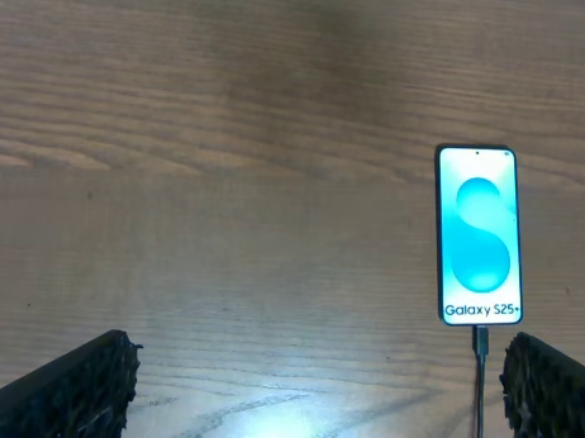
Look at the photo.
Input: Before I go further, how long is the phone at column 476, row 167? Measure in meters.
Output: 0.158 m.
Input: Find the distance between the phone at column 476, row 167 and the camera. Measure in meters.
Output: 0.369 m.
